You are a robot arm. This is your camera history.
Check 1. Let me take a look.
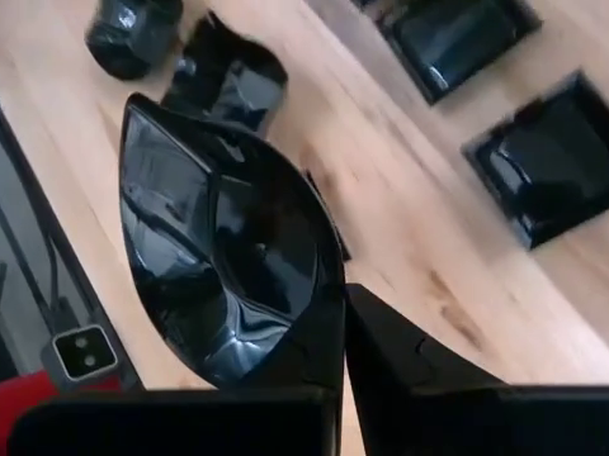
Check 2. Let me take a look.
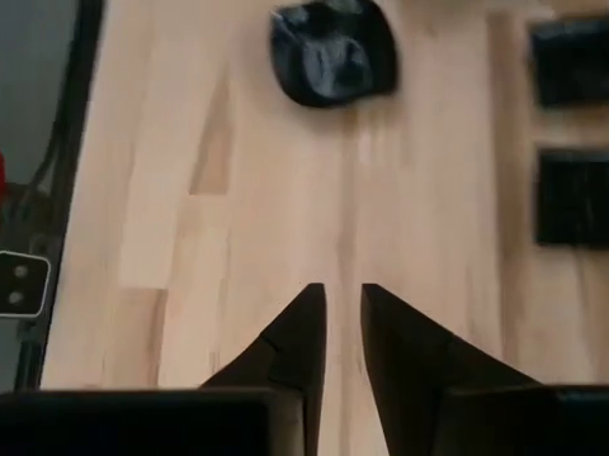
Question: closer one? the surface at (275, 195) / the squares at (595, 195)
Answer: The squares at (595, 195)

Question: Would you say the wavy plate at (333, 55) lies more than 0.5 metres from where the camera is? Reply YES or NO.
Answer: NO

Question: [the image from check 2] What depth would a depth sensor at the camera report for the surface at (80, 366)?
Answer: 0.299 metres

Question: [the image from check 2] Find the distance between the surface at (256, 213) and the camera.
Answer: 0.297 metres

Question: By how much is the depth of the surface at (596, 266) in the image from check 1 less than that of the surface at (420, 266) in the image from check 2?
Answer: 0.068 metres

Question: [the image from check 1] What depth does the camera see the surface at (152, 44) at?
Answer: 0.318 metres

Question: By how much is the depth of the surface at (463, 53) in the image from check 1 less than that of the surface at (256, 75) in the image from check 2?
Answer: 0.111 metres

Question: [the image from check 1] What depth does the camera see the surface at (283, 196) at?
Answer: 0.117 metres

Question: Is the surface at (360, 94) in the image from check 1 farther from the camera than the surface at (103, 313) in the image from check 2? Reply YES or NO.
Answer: NO

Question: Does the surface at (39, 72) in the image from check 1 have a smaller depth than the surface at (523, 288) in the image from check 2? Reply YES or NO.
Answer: NO

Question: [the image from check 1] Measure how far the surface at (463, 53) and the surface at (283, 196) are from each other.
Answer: 0.156 metres

